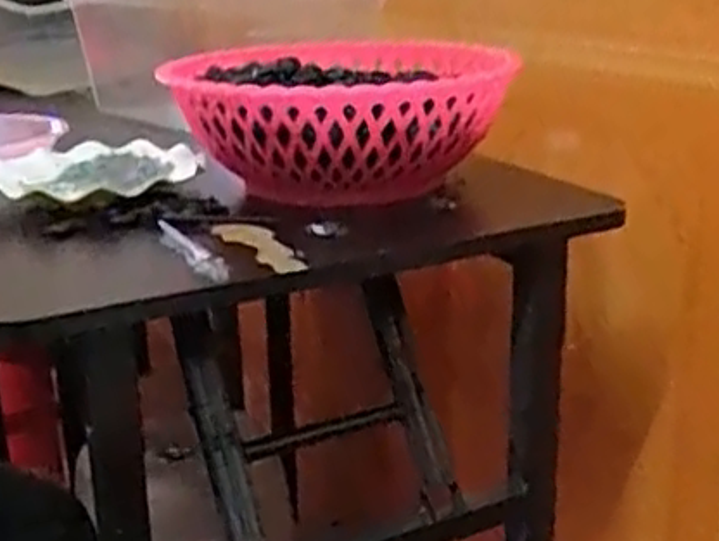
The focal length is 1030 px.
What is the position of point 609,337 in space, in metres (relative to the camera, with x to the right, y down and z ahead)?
(0.296, 0.080, 1.218)

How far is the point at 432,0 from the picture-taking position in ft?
4.443

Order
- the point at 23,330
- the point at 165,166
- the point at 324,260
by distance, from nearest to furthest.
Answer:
the point at 23,330 < the point at 324,260 < the point at 165,166

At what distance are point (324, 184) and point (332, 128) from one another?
70 mm

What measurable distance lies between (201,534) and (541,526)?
51.6cm

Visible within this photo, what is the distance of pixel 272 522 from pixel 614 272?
2.105 ft

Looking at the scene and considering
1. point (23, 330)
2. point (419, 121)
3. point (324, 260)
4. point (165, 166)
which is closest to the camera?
point (23, 330)

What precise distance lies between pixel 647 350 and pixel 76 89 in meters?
0.904

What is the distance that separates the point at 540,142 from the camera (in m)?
1.190

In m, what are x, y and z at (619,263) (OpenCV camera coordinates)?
(0.296, -0.008, 1.170)

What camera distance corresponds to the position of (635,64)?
1.042 m

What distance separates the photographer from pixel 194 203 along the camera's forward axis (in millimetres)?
837

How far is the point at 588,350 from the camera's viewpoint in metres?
1.234

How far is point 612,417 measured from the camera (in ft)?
4.074

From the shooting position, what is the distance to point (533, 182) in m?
0.900

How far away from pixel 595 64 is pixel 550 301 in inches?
14.71

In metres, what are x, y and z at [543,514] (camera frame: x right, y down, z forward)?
(0.158, 0.209, 0.885)

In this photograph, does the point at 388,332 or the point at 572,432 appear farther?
the point at 572,432

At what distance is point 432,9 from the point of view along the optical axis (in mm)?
1358

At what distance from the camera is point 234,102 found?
0.778 metres

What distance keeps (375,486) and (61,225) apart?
79.4 cm

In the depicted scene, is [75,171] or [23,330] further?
[75,171]
